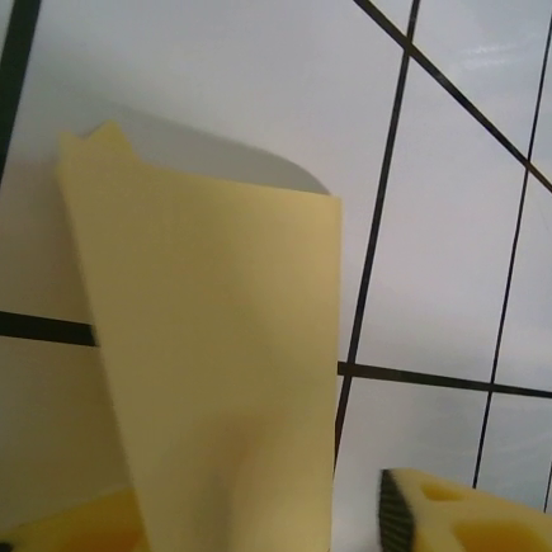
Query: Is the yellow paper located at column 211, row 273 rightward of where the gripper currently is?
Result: Nope
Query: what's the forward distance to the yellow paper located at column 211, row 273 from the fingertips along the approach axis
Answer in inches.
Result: It's 1.1 in.
